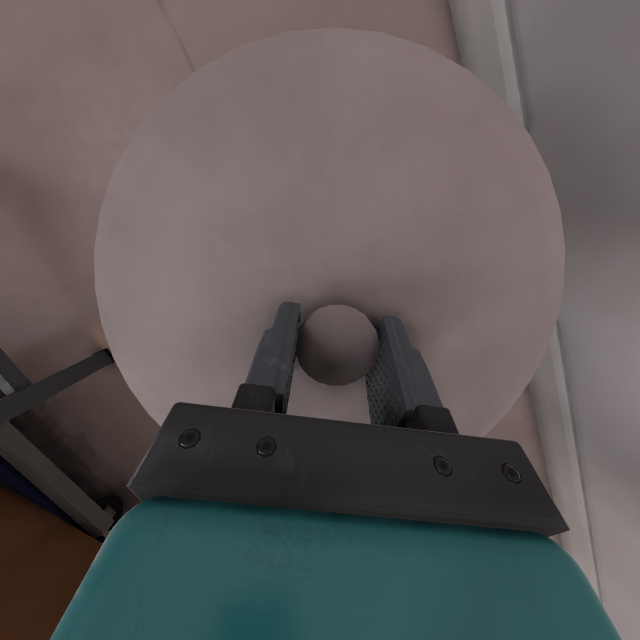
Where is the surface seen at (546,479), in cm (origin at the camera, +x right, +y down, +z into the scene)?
(69.3, 48.8, 74.3)

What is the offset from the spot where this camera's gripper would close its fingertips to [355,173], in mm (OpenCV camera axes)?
(10, -83, -9)

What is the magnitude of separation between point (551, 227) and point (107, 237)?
0.819 ft

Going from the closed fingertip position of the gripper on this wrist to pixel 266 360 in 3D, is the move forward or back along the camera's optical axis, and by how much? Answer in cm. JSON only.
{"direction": "back", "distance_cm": 4.5}

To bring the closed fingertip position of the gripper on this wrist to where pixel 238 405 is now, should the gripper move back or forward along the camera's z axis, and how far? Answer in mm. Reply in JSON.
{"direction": "back", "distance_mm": 61}

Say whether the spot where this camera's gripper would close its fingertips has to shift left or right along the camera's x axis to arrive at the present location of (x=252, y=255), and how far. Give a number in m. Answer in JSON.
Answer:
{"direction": "left", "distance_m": 0.044}

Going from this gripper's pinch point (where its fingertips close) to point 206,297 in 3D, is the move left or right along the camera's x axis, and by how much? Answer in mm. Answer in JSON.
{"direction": "left", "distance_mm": 72}

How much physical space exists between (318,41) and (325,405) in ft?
0.628

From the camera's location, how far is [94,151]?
48.4 centimetres

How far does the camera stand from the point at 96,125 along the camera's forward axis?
472 mm

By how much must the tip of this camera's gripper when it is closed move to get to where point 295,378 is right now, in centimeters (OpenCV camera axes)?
(-2.3, 2.7, 2.0)

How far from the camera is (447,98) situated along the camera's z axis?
4.67 inches

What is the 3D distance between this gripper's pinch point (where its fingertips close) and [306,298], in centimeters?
2.7

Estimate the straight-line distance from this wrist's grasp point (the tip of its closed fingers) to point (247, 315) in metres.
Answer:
0.052

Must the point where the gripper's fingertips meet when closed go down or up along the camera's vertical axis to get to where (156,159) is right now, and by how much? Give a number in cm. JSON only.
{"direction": "up", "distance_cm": 9.1}

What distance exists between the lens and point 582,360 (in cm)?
47.6

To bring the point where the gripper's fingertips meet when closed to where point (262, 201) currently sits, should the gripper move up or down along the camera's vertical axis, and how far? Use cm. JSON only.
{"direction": "up", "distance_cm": 7.0}

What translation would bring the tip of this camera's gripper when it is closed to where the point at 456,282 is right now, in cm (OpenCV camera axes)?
(6.9, -3.0, 0.6)

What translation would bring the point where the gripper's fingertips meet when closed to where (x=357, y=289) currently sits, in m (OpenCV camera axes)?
(0.013, -0.026, 0.005)

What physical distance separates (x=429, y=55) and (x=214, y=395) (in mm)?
218
